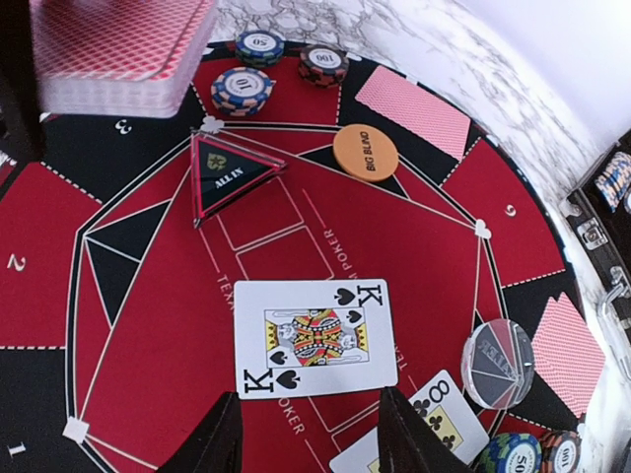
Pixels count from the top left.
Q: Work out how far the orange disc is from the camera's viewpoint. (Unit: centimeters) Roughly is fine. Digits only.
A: 23
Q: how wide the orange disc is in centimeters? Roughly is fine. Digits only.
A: 5
